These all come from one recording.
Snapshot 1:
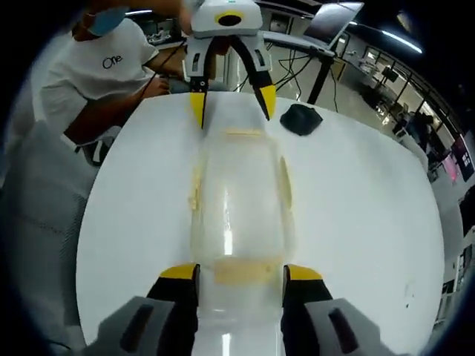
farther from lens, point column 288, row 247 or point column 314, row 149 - Point column 314, row 149.
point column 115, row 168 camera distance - 18.7 centimeters.
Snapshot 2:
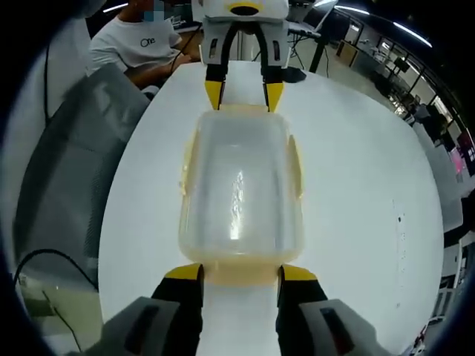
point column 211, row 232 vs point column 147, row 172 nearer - Point column 211, row 232.
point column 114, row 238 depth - 17.9 centimeters.
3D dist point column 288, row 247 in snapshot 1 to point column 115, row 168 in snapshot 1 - 26.8 centimeters.
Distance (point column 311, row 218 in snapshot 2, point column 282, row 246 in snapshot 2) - 7.0 centimeters.
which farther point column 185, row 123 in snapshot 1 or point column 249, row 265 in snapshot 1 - Point column 185, row 123 in snapshot 1.
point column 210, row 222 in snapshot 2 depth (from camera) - 17.4 centimeters.
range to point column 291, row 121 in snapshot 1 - 23.8 centimeters.
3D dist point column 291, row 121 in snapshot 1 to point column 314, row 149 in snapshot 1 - 6.1 centimeters.
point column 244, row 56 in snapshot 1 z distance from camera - 14.8 centimeters.
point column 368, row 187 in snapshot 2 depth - 22.5 centimeters.
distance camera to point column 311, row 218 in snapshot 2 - 20.3 centimeters.
